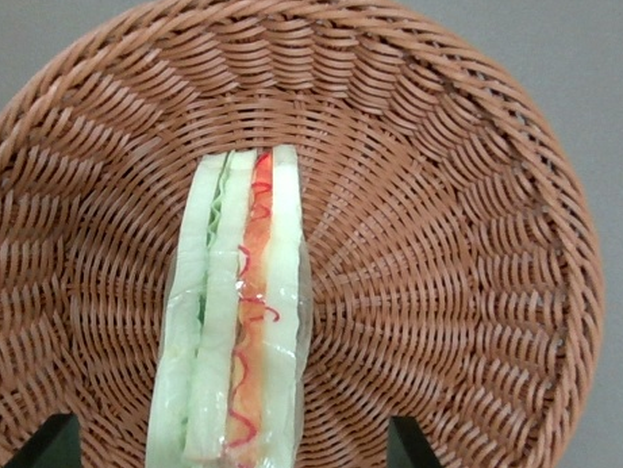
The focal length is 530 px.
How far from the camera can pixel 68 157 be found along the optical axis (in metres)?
0.238

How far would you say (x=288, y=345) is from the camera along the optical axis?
18.6 centimetres

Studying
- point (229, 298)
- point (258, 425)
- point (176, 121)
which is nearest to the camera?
point (258, 425)

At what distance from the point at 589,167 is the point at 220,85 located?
0.196 metres

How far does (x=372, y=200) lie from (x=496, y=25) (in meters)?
0.109

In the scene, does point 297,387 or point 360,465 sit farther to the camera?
point 360,465

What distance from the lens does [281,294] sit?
0.196 meters

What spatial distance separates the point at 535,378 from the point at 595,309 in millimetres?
42

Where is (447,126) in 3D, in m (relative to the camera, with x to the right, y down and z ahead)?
(0.061, -0.049, 0.245)

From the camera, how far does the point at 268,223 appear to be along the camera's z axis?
0.213 metres

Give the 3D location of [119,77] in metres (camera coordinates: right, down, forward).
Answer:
(-0.083, -0.067, 0.224)

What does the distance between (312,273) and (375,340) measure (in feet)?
0.155

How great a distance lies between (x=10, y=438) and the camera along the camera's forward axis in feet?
0.774

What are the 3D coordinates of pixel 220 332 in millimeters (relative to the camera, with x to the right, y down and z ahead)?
(-32, 35, 184)

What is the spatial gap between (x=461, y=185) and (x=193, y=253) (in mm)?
138

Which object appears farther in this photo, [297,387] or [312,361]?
[312,361]

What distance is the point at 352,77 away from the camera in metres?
0.246

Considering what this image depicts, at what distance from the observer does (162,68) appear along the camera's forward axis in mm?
230

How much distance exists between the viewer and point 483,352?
10.91 inches

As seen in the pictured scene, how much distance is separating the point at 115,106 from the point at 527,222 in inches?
7.61

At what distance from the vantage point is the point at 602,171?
0.287m

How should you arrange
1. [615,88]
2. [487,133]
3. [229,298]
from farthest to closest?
[615,88], [487,133], [229,298]

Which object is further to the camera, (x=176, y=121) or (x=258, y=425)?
(x=176, y=121)
